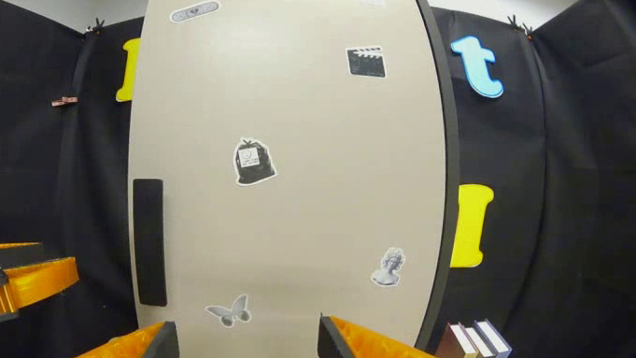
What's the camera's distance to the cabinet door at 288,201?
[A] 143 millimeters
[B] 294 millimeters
[B]

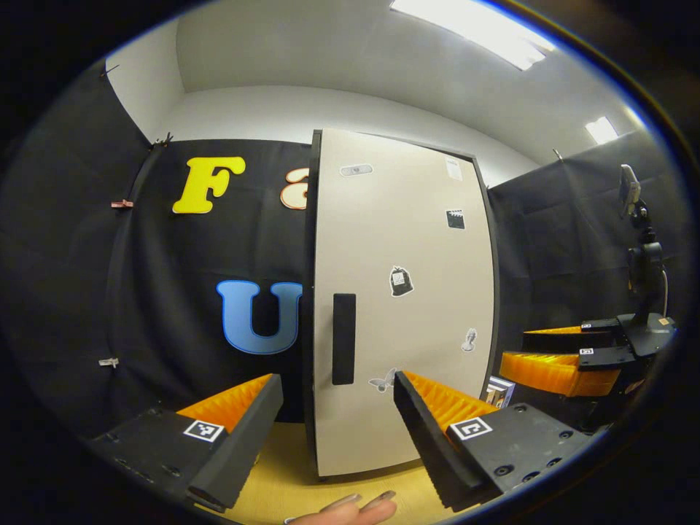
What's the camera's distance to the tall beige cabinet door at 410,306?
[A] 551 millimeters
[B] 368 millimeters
[B]

